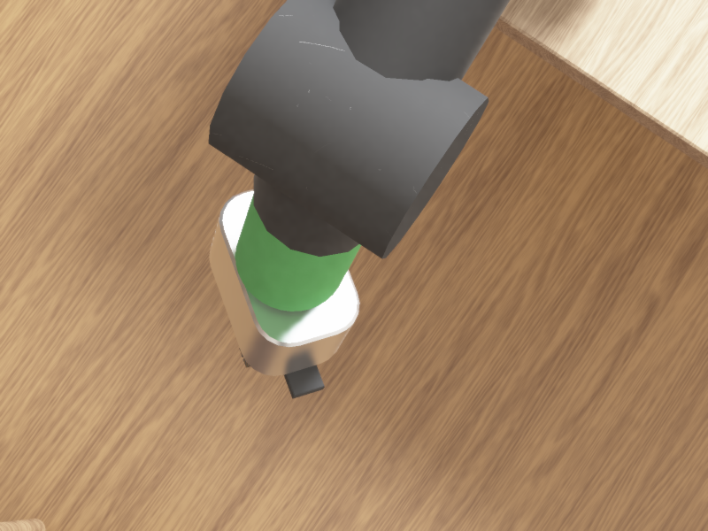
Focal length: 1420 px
What's the distance between point (x=362, y=276) and point (x=312, y=5), in millimeters? Roughly is fine.
1348 mm
What's the distance between point (x=330, y=65) and point (x=279, y=153), in millimeters? Roughly is fine.
39 mm
What's the distance between point (x=20, y=317) and point (x=459, y=92), in millimeters? Roughly is fine.
1423 mm
Determine whether point (x=20, y=317) is positioned at a distance of less than 800 mm from the camera.
no
